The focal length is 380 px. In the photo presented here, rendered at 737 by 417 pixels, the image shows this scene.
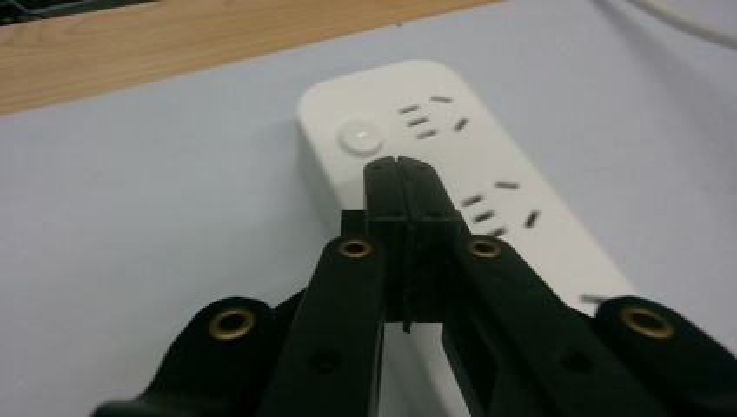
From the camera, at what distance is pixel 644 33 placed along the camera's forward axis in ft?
0.79

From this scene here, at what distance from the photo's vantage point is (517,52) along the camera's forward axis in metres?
0.22

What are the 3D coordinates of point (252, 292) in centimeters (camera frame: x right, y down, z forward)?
(-4.1, 2.9, 13.2)

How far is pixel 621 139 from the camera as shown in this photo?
18.9cm

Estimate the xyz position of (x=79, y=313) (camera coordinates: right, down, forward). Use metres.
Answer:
(-0.096, 0.035, 0.123)

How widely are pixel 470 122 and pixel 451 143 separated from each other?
0.01 metres

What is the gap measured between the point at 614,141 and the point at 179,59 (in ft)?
0.79

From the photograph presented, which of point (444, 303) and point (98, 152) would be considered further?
point (98, 152)

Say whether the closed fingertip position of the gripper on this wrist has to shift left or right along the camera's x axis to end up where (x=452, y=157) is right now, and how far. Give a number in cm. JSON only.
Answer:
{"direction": "right", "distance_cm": 2.0}

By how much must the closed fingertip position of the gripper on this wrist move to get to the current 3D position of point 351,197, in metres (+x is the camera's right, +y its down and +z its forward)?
(-0.015, -0.005, 0.000)

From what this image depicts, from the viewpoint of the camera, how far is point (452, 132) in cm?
13.9

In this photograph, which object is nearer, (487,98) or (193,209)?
(193,209)

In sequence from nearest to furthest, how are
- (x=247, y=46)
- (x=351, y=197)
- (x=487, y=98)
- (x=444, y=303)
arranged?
(x=444, y=303)
(x=351, y=197)
(x=487, y=98)
(x=247, y=46)

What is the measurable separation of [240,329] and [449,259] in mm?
42

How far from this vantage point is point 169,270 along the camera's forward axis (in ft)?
0.44

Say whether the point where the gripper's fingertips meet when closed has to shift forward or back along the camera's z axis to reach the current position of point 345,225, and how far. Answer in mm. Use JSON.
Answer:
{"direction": "back", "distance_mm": 19}

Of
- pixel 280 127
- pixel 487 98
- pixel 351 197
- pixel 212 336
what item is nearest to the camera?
pixel 212 336

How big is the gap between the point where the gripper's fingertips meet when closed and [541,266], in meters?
0.04

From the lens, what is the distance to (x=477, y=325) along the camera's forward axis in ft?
0.21

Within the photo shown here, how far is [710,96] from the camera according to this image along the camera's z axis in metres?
0.21

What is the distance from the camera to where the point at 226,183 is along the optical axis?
15.5cm

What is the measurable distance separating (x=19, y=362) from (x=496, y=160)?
0.17 metres

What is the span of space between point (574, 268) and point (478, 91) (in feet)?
0.38

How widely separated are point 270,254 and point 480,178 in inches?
3.16

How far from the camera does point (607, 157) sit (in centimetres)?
18.2

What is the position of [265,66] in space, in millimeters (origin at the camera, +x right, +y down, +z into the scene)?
(-53, -73, 193)
